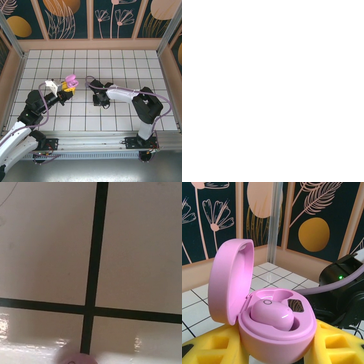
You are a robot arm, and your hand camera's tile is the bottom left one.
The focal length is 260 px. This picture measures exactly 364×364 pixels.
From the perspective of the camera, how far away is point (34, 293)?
99mm

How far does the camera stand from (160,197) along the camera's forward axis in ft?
0.302

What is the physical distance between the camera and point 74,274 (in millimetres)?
98

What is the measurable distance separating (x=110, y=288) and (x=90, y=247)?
18mm

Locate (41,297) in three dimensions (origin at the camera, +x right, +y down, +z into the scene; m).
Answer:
(-0.020, 0.010, 0.100)

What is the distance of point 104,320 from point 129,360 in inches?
0.82

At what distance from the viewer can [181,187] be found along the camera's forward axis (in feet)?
0.301

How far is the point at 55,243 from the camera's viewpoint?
0.095 meters

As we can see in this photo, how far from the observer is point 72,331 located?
10.4 centimetres

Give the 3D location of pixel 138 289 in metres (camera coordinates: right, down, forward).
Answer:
(0.017, 0.006, 0.100)

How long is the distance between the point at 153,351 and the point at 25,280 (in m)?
0.059

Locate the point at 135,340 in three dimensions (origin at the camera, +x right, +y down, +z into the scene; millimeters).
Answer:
(17, 27, 106)

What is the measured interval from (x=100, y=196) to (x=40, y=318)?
0.052m

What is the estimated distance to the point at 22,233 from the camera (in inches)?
3.67

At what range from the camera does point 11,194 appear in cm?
9.0

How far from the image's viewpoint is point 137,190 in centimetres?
9.1

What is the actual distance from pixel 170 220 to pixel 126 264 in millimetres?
21
